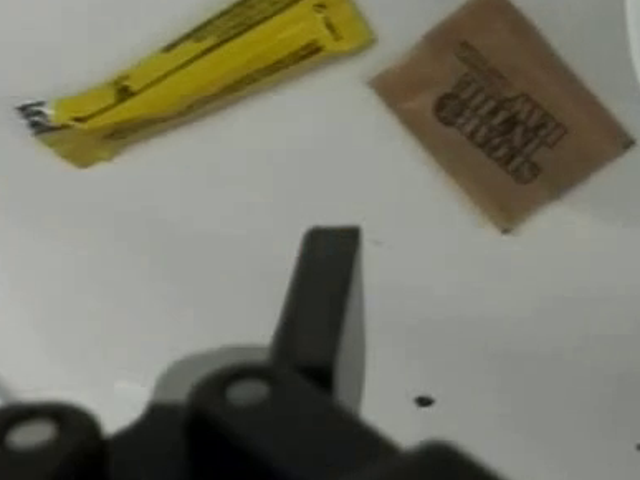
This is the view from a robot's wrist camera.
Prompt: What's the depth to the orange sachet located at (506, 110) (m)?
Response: Looks like 0.336 m.

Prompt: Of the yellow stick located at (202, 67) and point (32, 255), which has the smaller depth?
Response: Pretty sure it's the yellow stick located at (202, 67).

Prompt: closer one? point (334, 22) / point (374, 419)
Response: Point (334, 22) is closest.

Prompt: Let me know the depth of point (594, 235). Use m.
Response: Maybe 0.357 m.

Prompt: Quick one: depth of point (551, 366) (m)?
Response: About 0.387 m.

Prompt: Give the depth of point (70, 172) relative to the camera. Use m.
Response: That's 0.387 m.

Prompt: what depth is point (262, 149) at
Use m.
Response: Its depth is about 0.366 m.

